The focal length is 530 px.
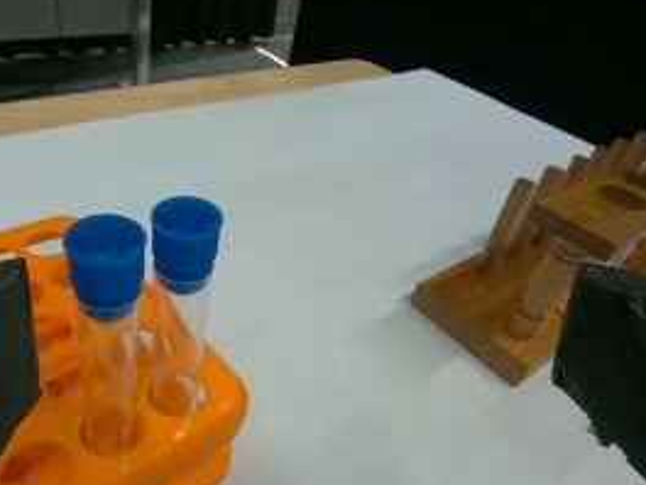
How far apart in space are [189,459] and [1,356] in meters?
0.095

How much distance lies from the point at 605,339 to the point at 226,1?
8.408 ft

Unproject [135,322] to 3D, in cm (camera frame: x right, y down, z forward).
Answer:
(-4.3, 1.8, 11.6)

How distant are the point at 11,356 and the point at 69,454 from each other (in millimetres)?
77

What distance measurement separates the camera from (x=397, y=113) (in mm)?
527

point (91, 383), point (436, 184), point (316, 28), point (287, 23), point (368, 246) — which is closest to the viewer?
point (91, 383)

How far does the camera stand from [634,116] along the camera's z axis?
967 millimetres

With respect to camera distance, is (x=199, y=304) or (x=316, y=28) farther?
(x=316, y=28)

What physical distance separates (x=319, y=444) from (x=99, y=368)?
0.119 metres

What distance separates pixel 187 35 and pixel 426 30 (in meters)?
1.433

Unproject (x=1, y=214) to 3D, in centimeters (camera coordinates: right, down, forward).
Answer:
(-18.0, -1.6, 27.6)

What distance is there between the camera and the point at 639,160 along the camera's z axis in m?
0.298

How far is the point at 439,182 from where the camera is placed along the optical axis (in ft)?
1.403

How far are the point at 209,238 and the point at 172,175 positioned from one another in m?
0.250

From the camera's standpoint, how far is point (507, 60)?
43.83 inches

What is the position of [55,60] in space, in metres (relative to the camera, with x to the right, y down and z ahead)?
(-1.064, -0.729, 2.003)

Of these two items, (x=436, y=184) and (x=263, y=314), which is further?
(x=436, y=184)

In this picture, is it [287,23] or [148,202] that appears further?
[287,23]

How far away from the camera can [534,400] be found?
26.3 centimetres

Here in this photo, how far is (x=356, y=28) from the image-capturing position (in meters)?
1.393

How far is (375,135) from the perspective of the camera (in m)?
0.474

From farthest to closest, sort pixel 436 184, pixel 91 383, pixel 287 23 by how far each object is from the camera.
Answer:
pixel 287 23, pixel 436 184, pixel 91 383

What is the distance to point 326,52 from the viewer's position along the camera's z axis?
150.2 cm
